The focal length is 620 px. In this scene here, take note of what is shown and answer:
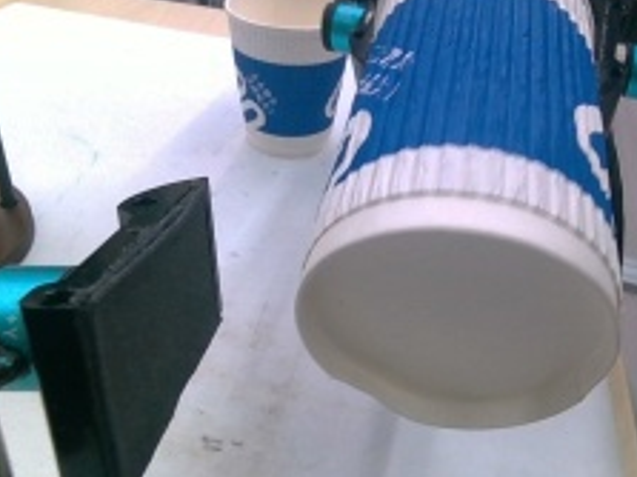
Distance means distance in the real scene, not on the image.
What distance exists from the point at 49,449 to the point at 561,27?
229 mm

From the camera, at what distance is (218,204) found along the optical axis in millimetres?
368

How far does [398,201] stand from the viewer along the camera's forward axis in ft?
0.30

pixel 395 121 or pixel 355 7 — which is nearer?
pixel 395 121

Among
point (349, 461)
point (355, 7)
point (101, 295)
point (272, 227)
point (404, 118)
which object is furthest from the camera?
point (272, 227)

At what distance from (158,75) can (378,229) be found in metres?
0.44

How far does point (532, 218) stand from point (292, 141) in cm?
32.1

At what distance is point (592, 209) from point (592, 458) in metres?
0.19

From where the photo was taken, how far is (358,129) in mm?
113

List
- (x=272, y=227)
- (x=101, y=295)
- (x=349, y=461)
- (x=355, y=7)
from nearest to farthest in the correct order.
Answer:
(x=101, y=295) < (x=355, y=7) < (x=349, y=461) < (x=272, y=227)

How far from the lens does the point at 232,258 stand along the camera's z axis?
13.10 inches

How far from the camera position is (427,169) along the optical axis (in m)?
0.09

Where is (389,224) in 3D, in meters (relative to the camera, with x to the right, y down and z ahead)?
(0.011, -0.002, 0.091)

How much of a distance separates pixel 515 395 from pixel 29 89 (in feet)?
1.46

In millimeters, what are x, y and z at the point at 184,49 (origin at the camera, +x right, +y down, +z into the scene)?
(-111, -159, 532)

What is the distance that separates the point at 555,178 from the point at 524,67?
0.096 feet

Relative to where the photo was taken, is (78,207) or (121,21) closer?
(78,207)

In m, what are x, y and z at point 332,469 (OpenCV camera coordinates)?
(0.006, 0.088, 0.242)

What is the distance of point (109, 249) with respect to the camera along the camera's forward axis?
0.280ft

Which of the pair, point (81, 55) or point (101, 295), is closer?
point (101, 295)

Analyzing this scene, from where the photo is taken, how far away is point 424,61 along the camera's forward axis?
116mm

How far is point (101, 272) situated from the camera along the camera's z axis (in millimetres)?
79

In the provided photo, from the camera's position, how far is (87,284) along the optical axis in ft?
0.25
